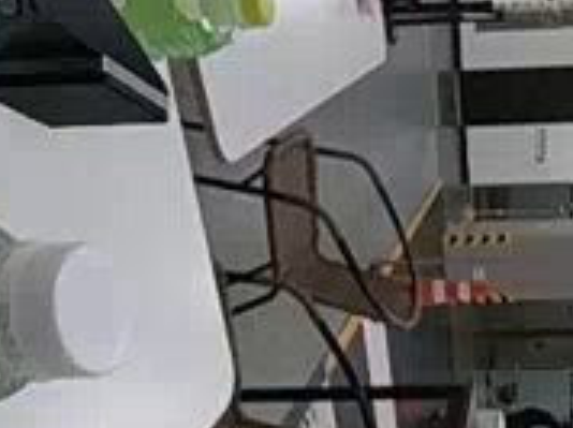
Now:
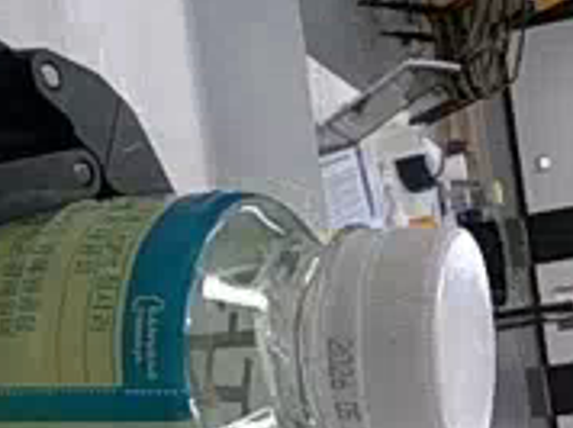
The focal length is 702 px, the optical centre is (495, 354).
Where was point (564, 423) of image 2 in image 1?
[473, 134]
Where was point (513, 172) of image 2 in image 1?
out of view
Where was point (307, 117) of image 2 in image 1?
out of view
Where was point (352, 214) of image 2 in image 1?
out of view
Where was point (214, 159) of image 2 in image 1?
out of view
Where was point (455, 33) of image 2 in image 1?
out of view
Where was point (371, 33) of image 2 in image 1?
out of view
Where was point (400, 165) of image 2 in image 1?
out of view
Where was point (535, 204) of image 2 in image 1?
out of view
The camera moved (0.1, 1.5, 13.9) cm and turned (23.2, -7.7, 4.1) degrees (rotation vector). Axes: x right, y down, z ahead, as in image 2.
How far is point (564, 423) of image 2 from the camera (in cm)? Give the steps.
Match in image 1: (473, 134)
Lens distortion: small
Corrected for the turn = (473, 134) rotated by (-23.2, 7.7, -4.1) degrees = (563, 424)
Shift in x = 563 − 564 = -1 px, too small to triangulate
Depth ≈ 812.4 cm
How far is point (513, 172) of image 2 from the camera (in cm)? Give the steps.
Match in image 1: out of view, so can't triangulate
Depth ≈ 771.8 cm
